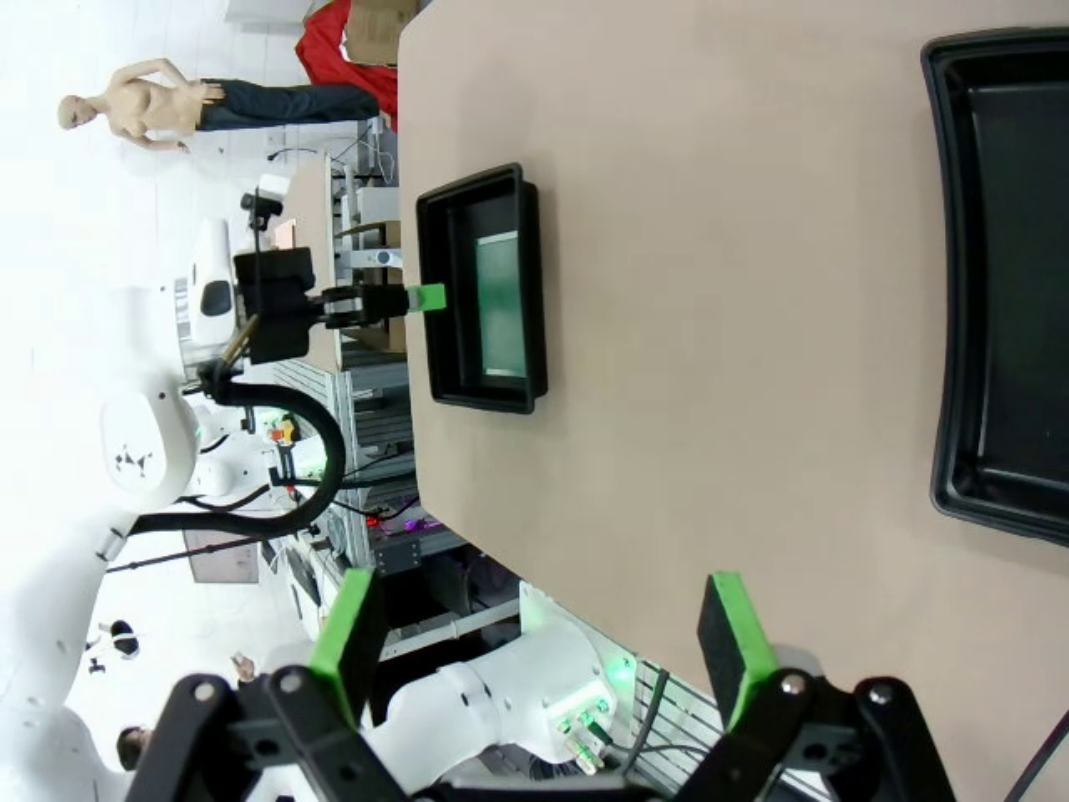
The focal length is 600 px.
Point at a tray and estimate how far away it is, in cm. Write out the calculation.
Position in the image: (476, 224)
Endpoints: (475, 176), (489, 410)
Apparent size = sqrt((489 - 475)**2 + (410 - 176)**2) = 234 px
Actual size ~ 19.4 cm
Depth = focal length * actual size / apparent size = 600 * 19.4 / 234 = 49.7 cm
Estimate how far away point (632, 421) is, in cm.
39.5
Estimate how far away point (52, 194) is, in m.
2.179
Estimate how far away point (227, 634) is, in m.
2.589
